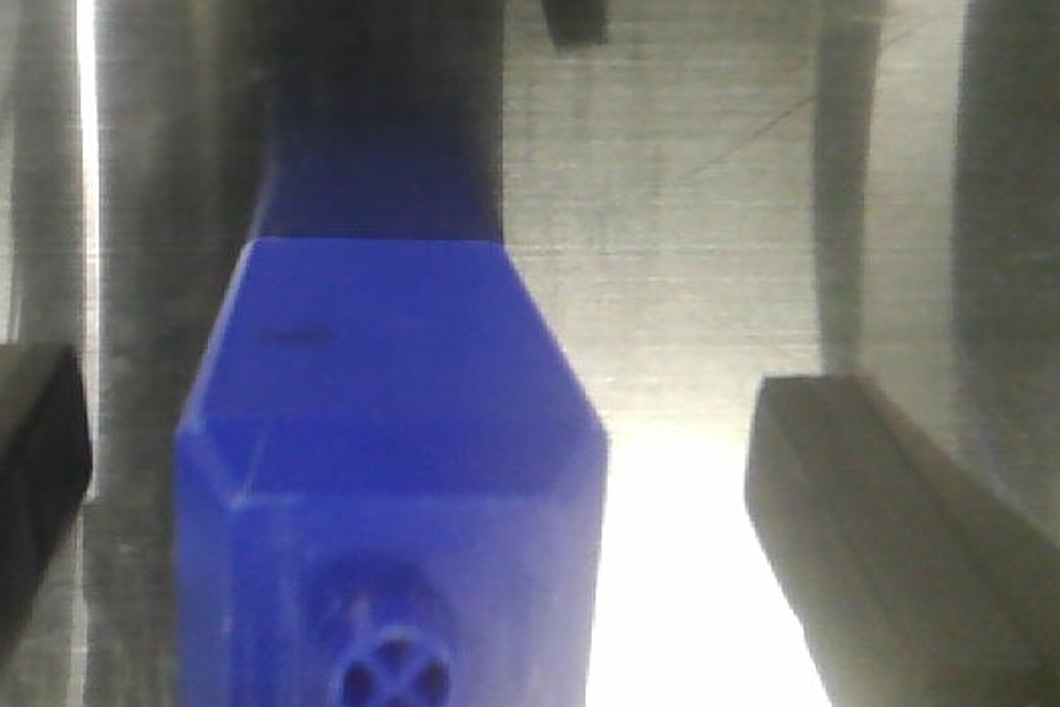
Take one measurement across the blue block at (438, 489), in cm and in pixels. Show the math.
Physical size ≈ 4.3 cm
Endpoints: (176, 489), (602, 489)
Apparent size = 602 - 176 = 426 px
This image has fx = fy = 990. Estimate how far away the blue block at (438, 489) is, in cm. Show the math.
Depth = focal length × physical size / apparent size = 990 × 4.3 / 426 = 10.0 cm
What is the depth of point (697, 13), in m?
0.16
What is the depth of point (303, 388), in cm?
10.9
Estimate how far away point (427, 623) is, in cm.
9.3
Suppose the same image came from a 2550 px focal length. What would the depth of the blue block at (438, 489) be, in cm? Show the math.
Depth = focal length × physical size / apparent size = 2550 × 4.3 / 426 = 25.7 cm
